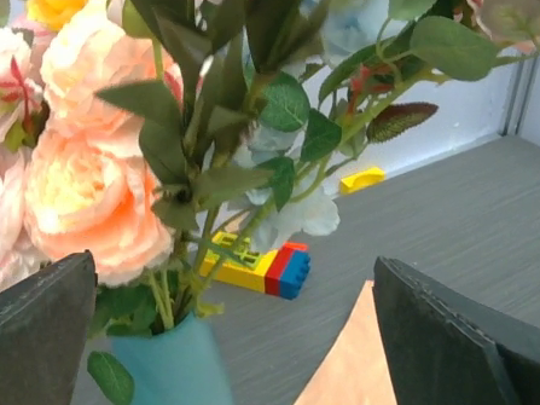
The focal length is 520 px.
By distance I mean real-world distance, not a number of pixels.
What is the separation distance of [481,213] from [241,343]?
43.0 centimetres

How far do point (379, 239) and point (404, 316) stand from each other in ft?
2.163

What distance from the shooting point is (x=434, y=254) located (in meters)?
0.740

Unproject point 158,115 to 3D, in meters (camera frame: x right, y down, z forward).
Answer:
(-0.042, -0.033, 0.196)

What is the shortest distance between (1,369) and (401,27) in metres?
0.184

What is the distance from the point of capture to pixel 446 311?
4.00 inches

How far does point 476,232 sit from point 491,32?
2.065 feet

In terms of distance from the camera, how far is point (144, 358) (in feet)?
1.205

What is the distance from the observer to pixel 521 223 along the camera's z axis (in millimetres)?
789

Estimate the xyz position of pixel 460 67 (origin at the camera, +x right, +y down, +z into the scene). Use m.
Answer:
(0.072, -0.051, 0.202)

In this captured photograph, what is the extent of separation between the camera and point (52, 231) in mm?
213

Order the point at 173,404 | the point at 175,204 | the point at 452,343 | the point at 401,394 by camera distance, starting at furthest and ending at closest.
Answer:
1. the point at 173,404
2. the point at 175,204
3. the point at 401,394
4. the point at 452,343

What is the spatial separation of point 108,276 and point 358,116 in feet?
0.457

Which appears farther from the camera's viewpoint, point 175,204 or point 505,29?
point 175,204

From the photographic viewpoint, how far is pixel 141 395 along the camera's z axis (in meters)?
0.396

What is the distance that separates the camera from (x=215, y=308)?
0.386m

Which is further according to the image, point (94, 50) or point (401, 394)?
point (94, 50)

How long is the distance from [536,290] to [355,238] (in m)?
0.242

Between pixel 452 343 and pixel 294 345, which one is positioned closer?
pixel 452 343

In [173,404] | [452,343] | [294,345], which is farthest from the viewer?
[294,345]

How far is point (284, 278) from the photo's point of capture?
2.198 ft

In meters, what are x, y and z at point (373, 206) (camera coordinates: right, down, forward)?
(0.163, 0.006, 0.837)

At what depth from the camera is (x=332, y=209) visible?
0.335 m
